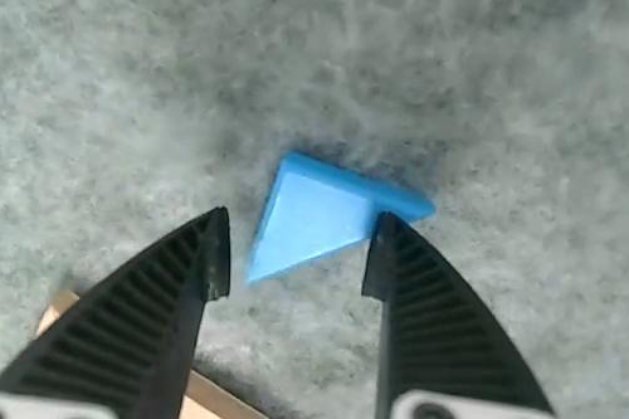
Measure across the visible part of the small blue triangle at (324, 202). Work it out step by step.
True size: about 2.0 cm
Endpoints: (307, 158), (342, 248)
Size in the image = sqrt((342 - 307)^2 + (248 - 158)^2) = 97 px
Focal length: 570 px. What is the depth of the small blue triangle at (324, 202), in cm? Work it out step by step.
Distance from the camera = focal length * true size / size in the image = 570 * 2.0 / 97 = 11.8 cm
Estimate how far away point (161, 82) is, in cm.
13.0
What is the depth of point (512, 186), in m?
0.115
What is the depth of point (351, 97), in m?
0.118
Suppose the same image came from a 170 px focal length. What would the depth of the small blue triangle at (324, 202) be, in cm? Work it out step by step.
Distance from the camera = focal length * true size / size in the image = 170 * 2.0 / 97 = 3.5 cm
